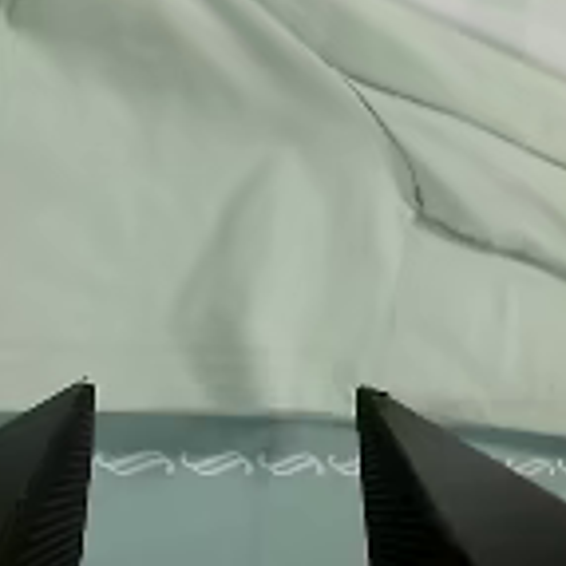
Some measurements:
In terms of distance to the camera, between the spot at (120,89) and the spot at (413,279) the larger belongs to the spot at (413,279).
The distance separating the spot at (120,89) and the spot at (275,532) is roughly 18.0 cm.
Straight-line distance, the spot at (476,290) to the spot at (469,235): 2.5 cm.
